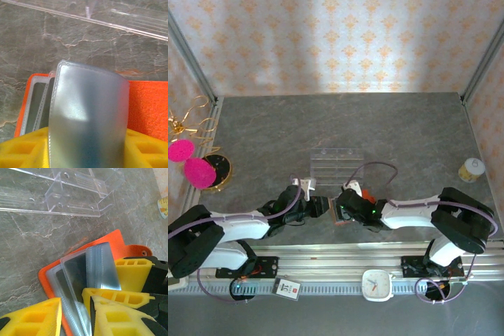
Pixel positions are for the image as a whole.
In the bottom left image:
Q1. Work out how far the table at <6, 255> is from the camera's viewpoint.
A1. Approx. 0.111 meters

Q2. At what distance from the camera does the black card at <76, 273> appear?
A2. Approx. 0.140 meters

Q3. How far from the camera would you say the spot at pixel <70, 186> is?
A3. Approx. 0.189 meters

